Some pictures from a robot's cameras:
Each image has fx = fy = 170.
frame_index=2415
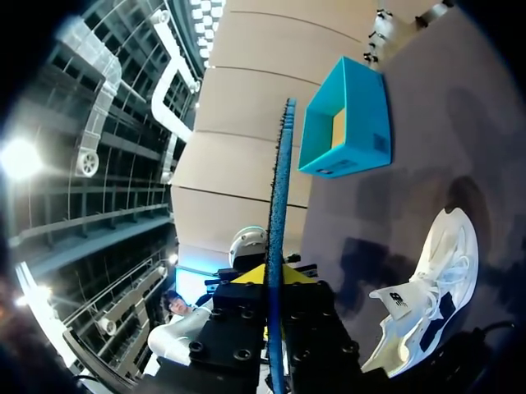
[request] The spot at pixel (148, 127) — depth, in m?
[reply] ~4.38 metres
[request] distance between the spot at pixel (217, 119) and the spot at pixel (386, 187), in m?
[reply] ~1.84 metres
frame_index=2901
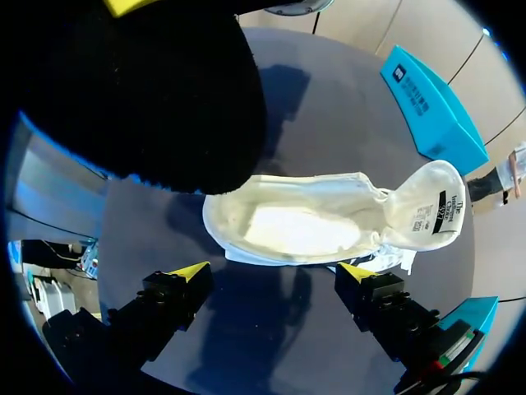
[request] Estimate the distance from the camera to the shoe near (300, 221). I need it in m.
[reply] ~0.21 metres
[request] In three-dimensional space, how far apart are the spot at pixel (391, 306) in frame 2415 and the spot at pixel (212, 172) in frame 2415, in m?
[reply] ~1.70 metres
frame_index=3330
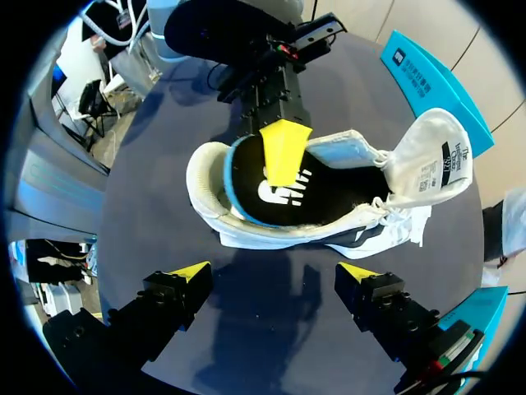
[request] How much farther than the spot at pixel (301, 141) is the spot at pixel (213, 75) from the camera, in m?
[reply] ~0.17 metres
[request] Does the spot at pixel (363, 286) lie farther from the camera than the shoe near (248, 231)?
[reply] No
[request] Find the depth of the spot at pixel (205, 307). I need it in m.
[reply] ~0.17 metres
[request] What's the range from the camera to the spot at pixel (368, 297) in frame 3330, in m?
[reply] ~0.06 metres
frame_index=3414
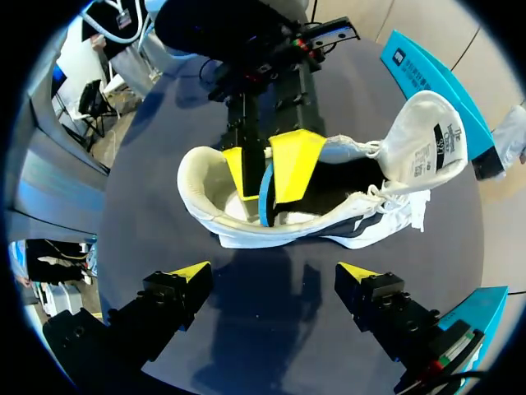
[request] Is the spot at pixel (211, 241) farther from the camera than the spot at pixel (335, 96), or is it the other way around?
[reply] The spot at pixel (335, 96)
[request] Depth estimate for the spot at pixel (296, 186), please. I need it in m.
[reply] ~0.09 metres
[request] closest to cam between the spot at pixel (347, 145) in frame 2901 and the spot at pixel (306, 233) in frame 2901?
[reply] The spot at pixel (306, 233) in frame 2901
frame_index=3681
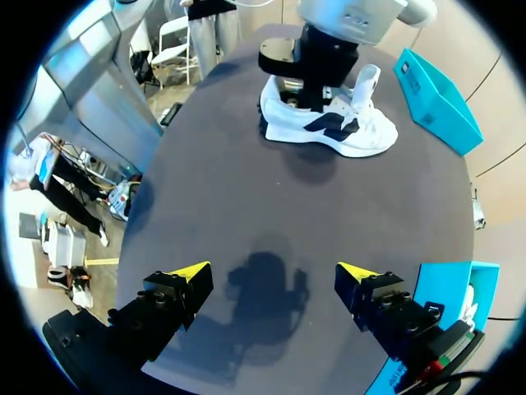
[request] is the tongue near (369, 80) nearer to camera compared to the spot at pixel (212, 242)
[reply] Yes
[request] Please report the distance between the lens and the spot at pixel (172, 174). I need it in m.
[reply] ~0.31 metres
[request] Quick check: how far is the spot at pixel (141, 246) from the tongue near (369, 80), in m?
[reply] ~0.49 metres
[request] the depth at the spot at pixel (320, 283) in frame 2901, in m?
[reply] ~0.20 metres
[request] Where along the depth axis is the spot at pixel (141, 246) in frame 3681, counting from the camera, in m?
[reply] ~0.27 metres
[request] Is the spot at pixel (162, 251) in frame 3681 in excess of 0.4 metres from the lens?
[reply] No
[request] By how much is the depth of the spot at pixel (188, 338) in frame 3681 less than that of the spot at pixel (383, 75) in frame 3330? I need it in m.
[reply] 0.09 metres
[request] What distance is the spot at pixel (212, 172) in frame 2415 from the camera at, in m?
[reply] ~1.61 metres
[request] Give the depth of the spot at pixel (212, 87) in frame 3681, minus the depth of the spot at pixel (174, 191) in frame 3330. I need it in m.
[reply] 0.16 metres
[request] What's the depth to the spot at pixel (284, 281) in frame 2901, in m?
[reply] ~0.20 metres
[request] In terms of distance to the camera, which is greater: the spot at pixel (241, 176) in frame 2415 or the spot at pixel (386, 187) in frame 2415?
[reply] The spot at pixel (241, 176) in frame 2415
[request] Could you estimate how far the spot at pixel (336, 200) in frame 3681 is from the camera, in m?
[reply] ~0.29 metres
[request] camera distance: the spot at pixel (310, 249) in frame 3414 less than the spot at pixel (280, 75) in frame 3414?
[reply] No
